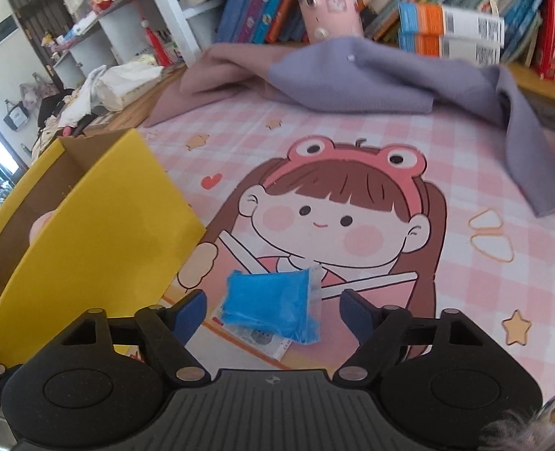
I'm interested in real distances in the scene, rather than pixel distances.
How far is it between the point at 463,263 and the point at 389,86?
21.1 cm

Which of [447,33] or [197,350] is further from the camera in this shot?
[447,33]

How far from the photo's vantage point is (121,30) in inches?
24.12

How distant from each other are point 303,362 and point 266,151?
8.70 inches

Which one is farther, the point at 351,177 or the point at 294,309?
the point at 351,177

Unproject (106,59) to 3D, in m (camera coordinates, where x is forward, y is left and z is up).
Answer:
(0.889, 0.758, 0.746)

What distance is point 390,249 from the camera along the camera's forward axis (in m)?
0.187

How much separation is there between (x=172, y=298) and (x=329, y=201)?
0.154 meters

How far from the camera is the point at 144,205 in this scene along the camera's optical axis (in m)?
0.181

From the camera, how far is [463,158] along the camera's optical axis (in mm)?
217

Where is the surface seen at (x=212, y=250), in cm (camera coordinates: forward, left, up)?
(23.2, 5.6, -2.2)

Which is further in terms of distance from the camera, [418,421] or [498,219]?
[498,219]

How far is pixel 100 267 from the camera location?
159 millimetres

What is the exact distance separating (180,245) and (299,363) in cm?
13.4

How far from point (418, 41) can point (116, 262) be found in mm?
414

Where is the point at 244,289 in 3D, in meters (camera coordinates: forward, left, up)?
(0.161, 0.020, -0.038)

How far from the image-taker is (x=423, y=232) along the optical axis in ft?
0.615

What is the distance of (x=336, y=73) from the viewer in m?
0.273

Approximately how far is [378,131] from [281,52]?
0.172m

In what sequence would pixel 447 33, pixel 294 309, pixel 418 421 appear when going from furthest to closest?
pixel 447 33 → pixel 294 309 → pixel 418 421

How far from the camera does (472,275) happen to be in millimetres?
155

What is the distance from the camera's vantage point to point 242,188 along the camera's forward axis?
0.885 feet

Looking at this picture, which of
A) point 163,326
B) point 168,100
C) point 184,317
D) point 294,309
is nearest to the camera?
point 163,326
